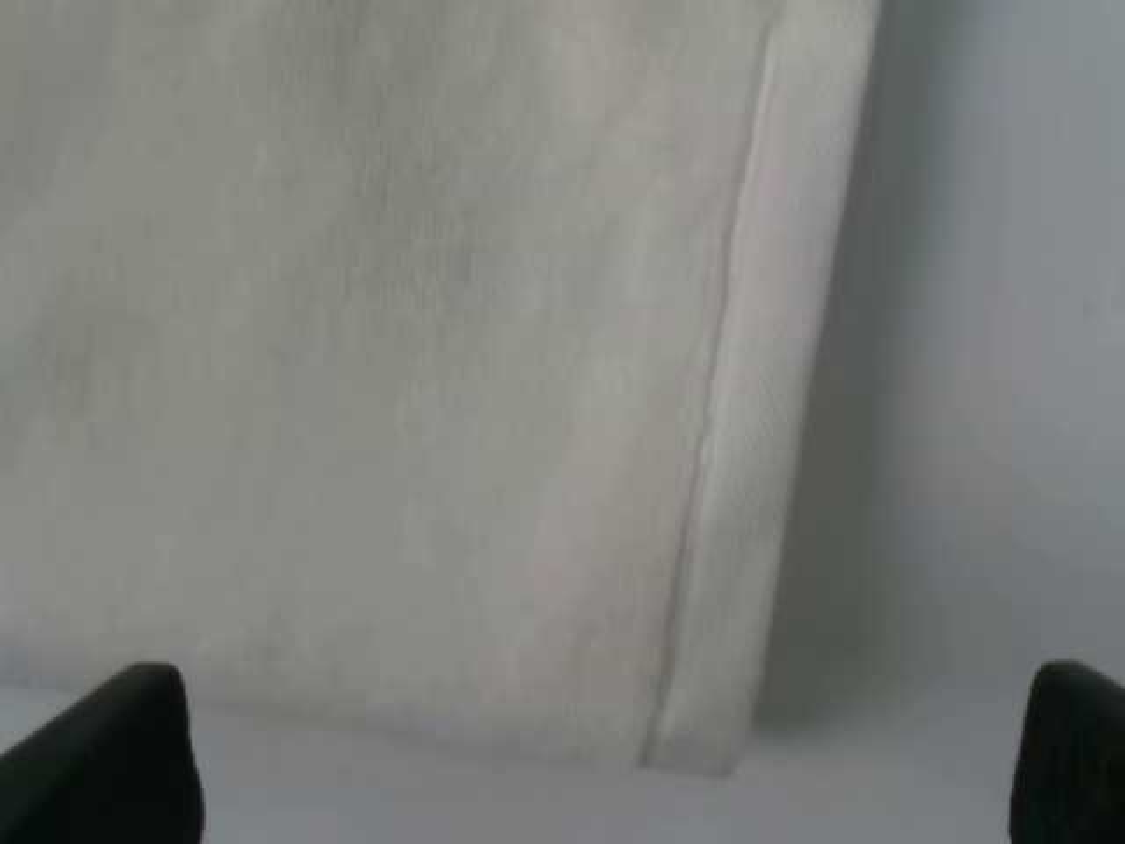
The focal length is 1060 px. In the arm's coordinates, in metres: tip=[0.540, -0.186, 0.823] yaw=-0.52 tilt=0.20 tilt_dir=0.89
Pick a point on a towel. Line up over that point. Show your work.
Towel: pixel (406, 352)
Going straight down, the gripper lands at: (566, 493)
Gap right in the image ~ -0.031 m
Gap up in the image ~ 0.028 m
Image right, in the arm's axes = (cos(yaw), sin(yaw)) = (cos(-0.52), sin(-0.52)) = (0.868, -0.497)
Image up, in the arm's axes = (-sin(yaw), cos(yaw)) = (0.497, 0.868)
Move = gap right * image right + gap up * image up = -0.031 * (0.868, -0.497) + 0.028 * (0.497, 0.868) = (-0.013, 0.040) m
New position = tip + move = (0.540, -0.186) + (-0.013, 0.040) = (0.527, -0.146) m
Distance to move = sqrt((-0.013)**2 + 0.040**2) = 0.042 m
Lined up before moving (within 0.02 m)? 0.042 >= 0.02, so no
